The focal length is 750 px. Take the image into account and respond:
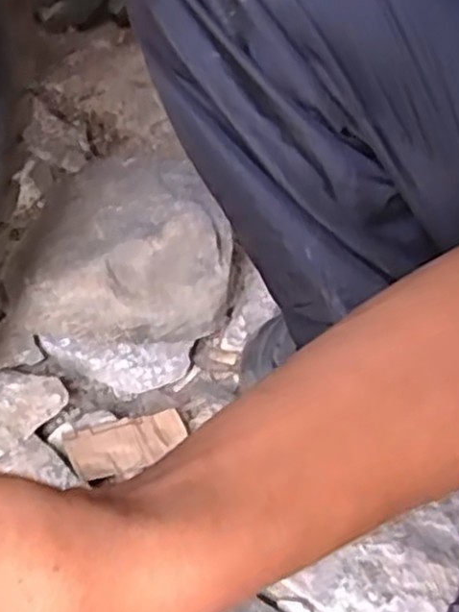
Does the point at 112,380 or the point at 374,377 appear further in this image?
the point at 112,380

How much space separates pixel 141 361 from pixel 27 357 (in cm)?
10.2

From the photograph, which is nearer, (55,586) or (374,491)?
(55,586)

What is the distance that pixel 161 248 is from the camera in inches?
25.12

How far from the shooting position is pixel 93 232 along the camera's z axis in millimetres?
660

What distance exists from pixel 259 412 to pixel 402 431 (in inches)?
1.94

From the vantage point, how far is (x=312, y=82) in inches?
15.80

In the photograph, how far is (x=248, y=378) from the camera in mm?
666

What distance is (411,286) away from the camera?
0.980 ft

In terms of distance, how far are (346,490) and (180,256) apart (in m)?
0.421

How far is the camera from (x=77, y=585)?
0.197m

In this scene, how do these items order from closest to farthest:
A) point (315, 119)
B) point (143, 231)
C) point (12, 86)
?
point (315, 119)
point (12, 86)
point (143, 231)

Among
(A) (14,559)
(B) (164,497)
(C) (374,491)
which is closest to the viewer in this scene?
(A) (14,559)

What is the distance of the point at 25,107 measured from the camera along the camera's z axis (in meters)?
0.494

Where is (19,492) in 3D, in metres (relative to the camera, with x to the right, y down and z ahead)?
(-0.055, 0.048, 0.205)

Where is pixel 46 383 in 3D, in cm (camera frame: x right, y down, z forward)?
(-15.3, 6.4, 64.2)

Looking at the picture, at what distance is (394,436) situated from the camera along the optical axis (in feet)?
0.850

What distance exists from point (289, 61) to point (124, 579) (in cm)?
28.5

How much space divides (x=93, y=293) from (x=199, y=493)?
417 millimetres

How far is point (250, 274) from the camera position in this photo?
77.4 cm

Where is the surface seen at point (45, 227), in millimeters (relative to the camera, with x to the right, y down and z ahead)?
(-168, -73, 686)

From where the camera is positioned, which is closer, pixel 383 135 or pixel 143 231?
pixel 383 135
